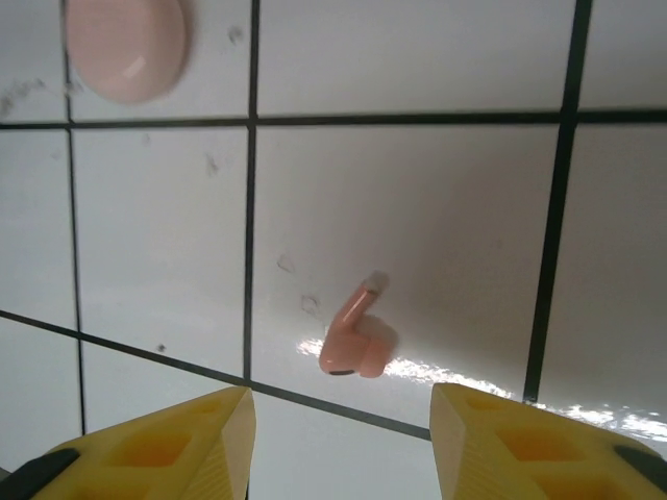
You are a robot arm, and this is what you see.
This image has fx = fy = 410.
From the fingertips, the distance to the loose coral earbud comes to 4.7 cm.
